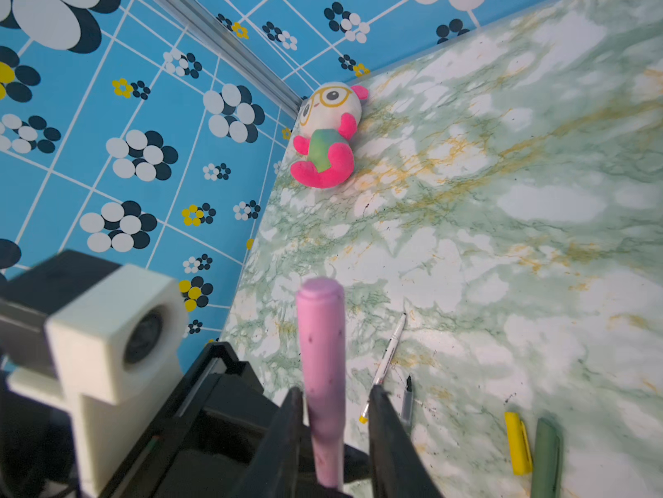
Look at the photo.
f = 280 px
closest to fingertips between the pink pen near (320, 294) and the plush toy: the pink pen
